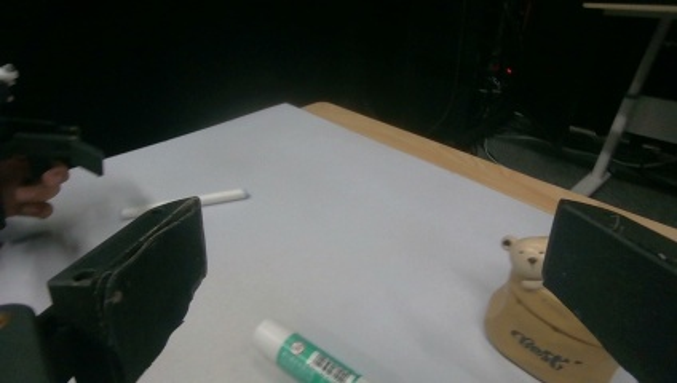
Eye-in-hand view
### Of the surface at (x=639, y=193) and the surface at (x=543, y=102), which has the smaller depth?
surface at (x=639, y=193)

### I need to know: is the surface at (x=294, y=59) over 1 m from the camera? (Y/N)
Y.

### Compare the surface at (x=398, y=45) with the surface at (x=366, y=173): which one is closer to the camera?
surface at (x=366, y=173)

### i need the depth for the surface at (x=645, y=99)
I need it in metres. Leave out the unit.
1.29

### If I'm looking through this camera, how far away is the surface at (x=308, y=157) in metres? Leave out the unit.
0.52

